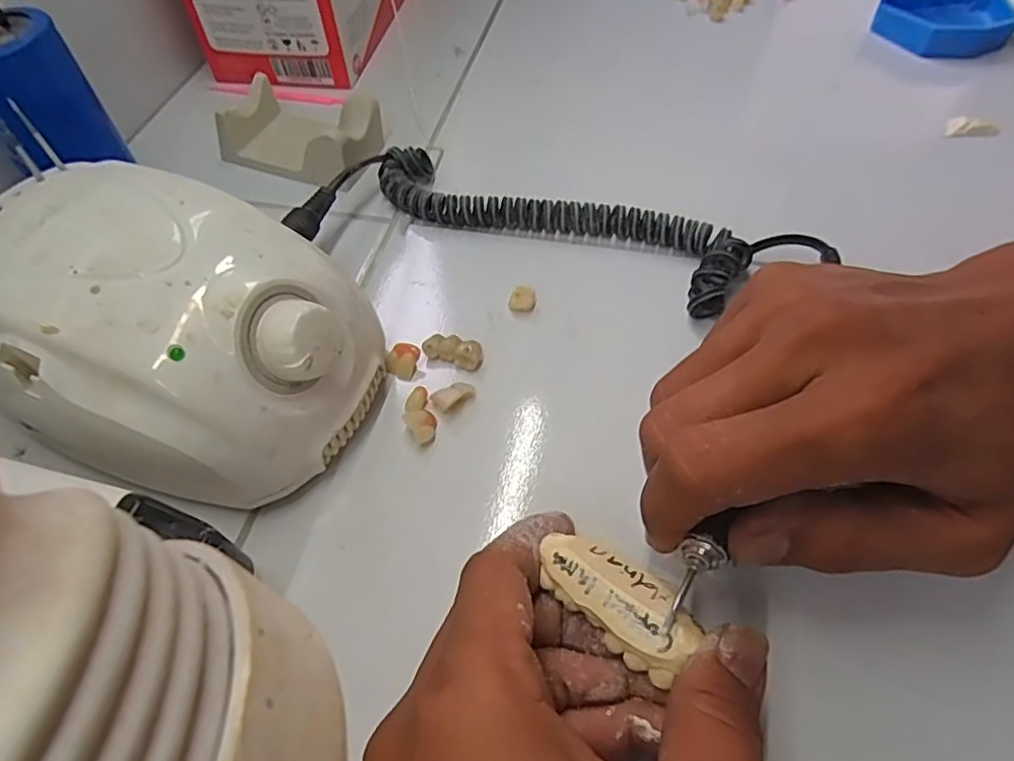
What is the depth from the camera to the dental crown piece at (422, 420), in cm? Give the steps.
Edges: (412, 390), (430, 444)
Physical size across the line of sight ≈ 2.4 cm
Size in the image = √((430 − 412)² + (444 − 390)²) = 57 px
Focal length ≈ 620 px
Distance = focal length × physical size / size in the image = 620 × 2.4 / 57 = 26.1 cm
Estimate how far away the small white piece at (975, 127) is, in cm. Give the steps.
Edges: (944, 130), (999, 128)
Physical size across the line of sight ≈ 3.1 cm
Size in the image = √((999 − 944)² + (130 − 128)²) = 55 px
Distance = focal length × physical size / size in the image = 620 × 3.1 / 55 = 34.9 cm
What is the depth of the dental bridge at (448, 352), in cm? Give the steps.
Edges: (421, 343), (483, 359)
Physical size across the line of sight ≈ 2.8 cm
Size in the image = √((483 − 421)² + (359 − 343)²) = 64 px
Distance = focal length × physical size / size in the image = 620 × 2.8 / 64 = 27.1 cm
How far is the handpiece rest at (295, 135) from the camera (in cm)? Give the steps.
Edges: (215, 115), (384, 148)
Physical size across the line of sight ≈ 10.1 cm
Size in the image = √((384 − 215)² + (148 − 115)²) = 172 px
Distance = focal length × physical size / size in the image = 620 × 10.1 / 172 = 36.4 cm
